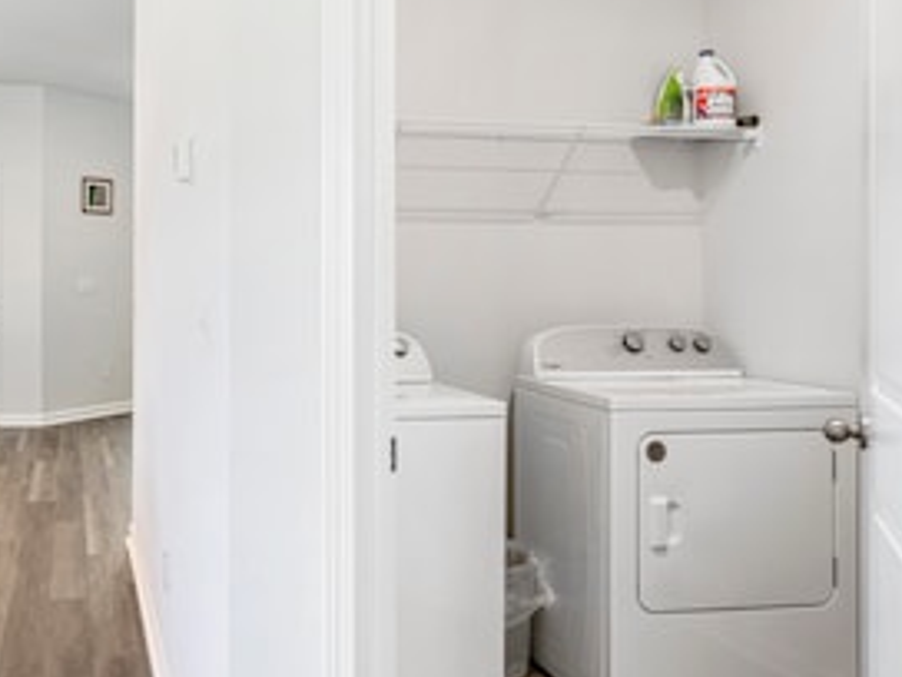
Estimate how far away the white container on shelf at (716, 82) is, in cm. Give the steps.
Endpoints: (710, 48), (709, 125)
Physical size ~ 24.2 cm
Size in pixels = sqrt((710 - 709)**2 + (125 - 48)**2) = 77 px
Focal length ~ 1010 px
Depth = focal length * physical size / size in pixels = 1010 * 24.2 / 77 = 317.4 cm
